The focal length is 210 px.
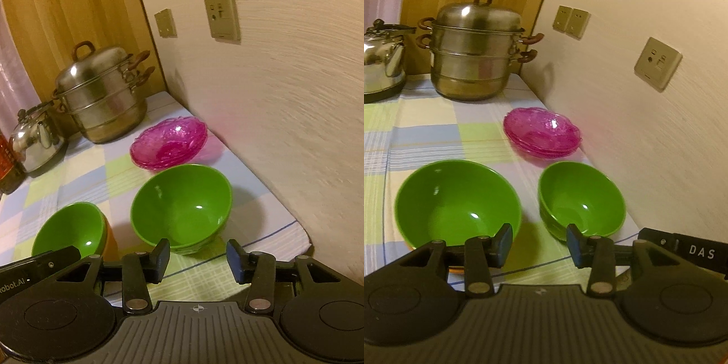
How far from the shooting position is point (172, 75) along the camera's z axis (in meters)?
0.67

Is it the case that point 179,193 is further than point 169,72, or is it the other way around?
point 169,72

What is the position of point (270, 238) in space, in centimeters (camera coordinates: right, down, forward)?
(13.4, 8.6, 28.9)

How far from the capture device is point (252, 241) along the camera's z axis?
0.969 feet

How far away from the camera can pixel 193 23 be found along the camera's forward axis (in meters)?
0.33

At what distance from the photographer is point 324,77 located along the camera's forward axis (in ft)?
0.47

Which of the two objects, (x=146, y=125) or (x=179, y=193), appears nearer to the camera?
(x=179, y=193)

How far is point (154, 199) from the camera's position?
334 mm

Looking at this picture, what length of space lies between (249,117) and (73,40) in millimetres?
726

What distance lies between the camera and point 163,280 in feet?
0.94

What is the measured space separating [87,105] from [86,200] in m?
0.28

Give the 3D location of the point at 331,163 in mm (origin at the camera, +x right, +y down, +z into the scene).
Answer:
(161, -23, 183)

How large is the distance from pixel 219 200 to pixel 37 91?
0.82 m

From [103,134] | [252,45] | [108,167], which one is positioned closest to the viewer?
[252,45]

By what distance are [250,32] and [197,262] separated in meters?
0.33

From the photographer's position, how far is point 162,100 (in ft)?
2.48

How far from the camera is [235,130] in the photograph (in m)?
0.40

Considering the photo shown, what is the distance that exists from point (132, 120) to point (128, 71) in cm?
15.6

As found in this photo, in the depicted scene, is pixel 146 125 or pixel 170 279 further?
pixel 146 125

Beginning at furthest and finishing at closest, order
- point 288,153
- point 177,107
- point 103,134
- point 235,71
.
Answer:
point 177,107, point 103,134, point 235,71, point 288,153

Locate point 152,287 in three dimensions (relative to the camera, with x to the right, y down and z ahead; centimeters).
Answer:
(-4.6, 15.6, 28.1)

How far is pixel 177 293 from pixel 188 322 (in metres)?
0.25

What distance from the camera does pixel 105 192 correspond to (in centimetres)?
47.4
